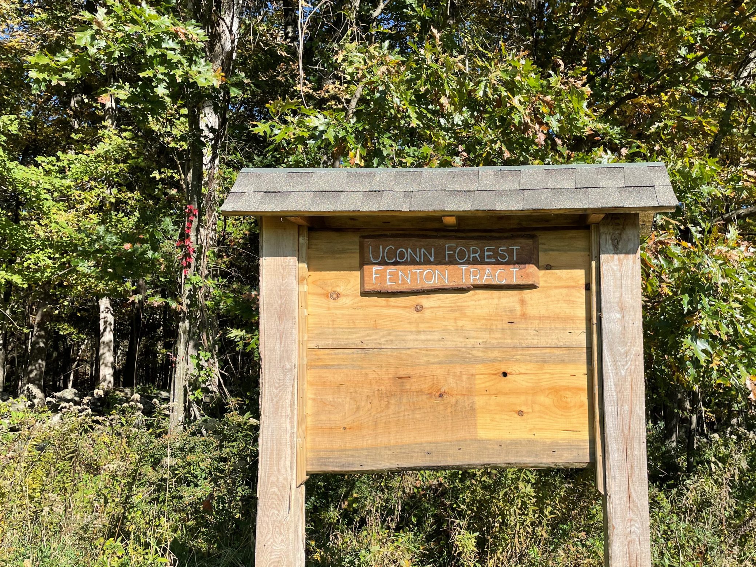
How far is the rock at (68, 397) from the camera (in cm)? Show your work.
Edge pixels: (52, 395), (80, 400)
Real size ≈ 31.1 cm
Size in pixels = √((80 − 52)² + (400 − 395)²) = 28 px
Focal length ≈ 630 px
Depth = focal length × real size / size in pixels = 630 × 31.1 / 28 = 699.8 cm
